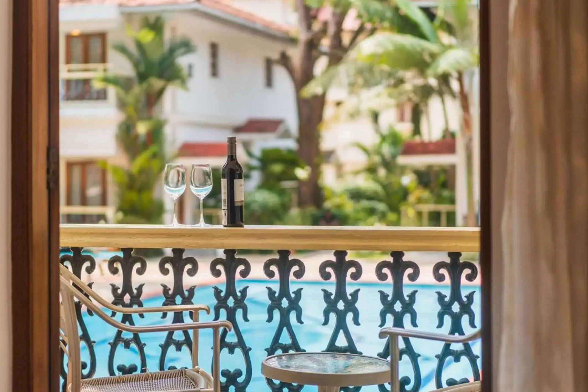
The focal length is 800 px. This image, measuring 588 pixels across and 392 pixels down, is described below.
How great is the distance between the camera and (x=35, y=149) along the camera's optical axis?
2.26m

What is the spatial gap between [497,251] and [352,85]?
16.1 m

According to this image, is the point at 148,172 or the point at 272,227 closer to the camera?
the point at 272,227

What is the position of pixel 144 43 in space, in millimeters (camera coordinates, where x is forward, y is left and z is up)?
(18204, 3406, 3479)

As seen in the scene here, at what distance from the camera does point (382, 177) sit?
60.0ft

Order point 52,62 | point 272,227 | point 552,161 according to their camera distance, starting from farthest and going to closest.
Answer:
point 272,227, point 52,62, point 552,161

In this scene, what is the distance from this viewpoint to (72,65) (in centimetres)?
1912

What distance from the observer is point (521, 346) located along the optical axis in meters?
1.66

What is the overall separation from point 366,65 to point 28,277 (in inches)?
619

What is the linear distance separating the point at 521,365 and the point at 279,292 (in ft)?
6.07

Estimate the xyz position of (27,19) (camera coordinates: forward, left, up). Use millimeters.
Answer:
(2238, 752, 497)

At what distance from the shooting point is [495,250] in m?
1.86

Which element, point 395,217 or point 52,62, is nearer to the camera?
point 52,62

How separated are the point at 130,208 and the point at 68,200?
3.05 metres

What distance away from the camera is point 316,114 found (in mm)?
18900

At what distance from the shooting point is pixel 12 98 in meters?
2.25

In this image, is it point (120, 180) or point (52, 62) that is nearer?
point (52, 62)

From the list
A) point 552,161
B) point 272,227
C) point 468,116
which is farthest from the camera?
point 468,116

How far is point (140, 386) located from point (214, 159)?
1774 centimetres

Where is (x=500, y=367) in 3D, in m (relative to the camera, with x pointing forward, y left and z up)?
(1.71, -0.44, -0.36)

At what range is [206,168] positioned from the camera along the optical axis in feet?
10.6

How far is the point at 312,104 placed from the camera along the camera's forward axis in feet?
62.2

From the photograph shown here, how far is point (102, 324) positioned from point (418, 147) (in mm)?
9112
